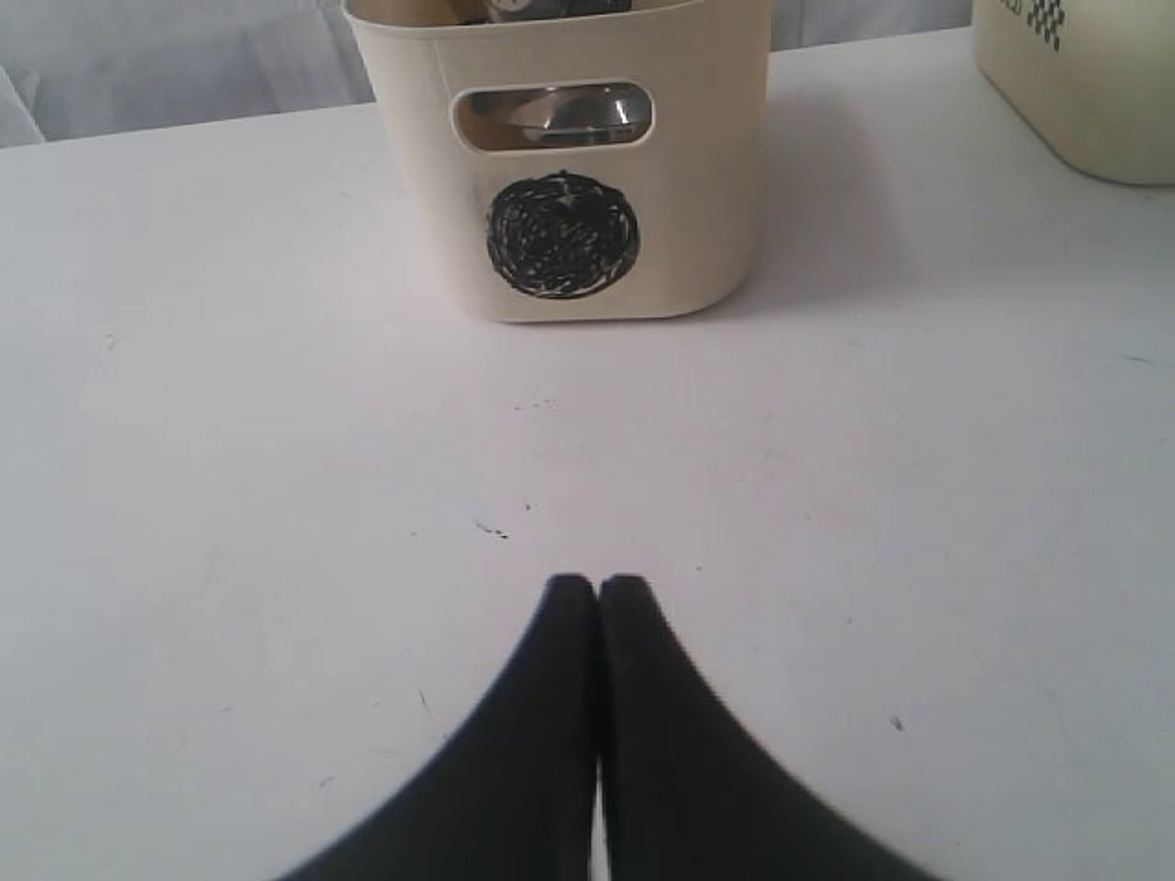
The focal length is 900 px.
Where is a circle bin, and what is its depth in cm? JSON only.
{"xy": [626, 219], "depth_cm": 38.3}
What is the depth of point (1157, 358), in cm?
36.7
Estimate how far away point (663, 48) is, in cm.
32.9
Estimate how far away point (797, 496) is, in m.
0.329
